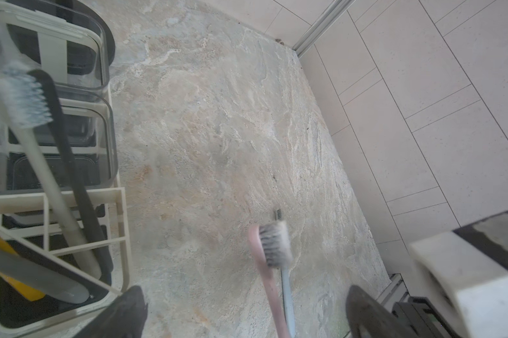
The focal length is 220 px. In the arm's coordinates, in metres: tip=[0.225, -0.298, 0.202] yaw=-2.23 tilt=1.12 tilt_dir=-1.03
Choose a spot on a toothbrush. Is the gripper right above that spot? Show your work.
Toothbrush: at (12, 90)
Spot straight below the gripper: (138, 300)
Gap right in the image ≈ -0.101 m
Gap up in the image ≈ 0.062 m
Image right, in the arm's axes = (cos(yaw), sin(yaw)) = (cos(-2.23), sin(-2.23)) = (-0.612, -0.790)
Image up, in the arm's axes = (-sin(yaw), cos(yaw)) = (0.790, -0.612)
Move = gap right × image right + gap up × image up = -0.101 × (-0.612, -0.790) + 0.062 × (0.790, -0.612) = (0.111, 0.042) m
Goal = tip + move = (0.225, -0.298) + (0.111, 0.042) = (0.336, -0.256) m
Distance to move = √(0.111² + 0.042²) = 0.119 m
Lined up (within 0.02 m)? 0.119 ≥ 0.02, so no
